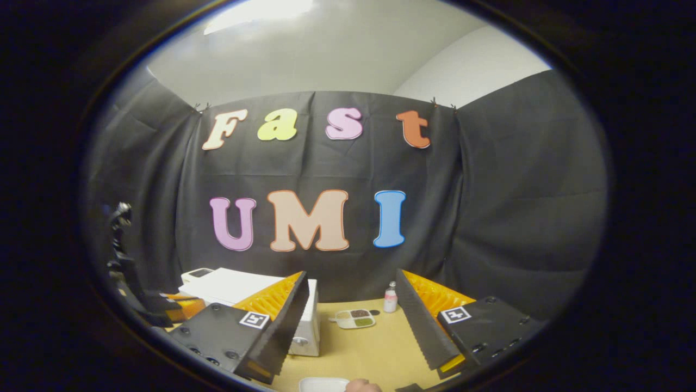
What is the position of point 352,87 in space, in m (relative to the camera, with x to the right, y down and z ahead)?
(0.039, -1.748, 1.952)

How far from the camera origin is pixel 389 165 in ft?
2.795

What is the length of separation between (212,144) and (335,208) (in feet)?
2.673

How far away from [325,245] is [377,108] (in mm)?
902

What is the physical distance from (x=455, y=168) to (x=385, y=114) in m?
0.549

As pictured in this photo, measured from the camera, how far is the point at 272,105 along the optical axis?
0.818 meters

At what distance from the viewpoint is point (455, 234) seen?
0.871m

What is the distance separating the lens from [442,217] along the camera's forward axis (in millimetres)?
878

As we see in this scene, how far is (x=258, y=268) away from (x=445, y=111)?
155.7 cm

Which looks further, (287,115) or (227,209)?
(287,115)

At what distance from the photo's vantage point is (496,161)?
25.35 inches

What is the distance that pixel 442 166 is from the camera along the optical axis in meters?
0.881

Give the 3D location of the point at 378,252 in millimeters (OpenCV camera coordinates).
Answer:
(143, 295, 816)

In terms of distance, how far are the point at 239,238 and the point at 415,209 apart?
89.6cm

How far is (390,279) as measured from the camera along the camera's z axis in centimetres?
80.9

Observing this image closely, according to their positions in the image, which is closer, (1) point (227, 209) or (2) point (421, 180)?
(1) point (227, 209)

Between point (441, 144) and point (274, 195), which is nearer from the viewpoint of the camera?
point (274, 195)

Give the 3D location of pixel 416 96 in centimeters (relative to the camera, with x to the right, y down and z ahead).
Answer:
(72.9, -128.0, 148.9)

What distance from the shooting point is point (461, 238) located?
820 mm

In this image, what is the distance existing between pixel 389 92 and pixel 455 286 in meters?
2.595

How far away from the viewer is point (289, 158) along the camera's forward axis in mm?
801
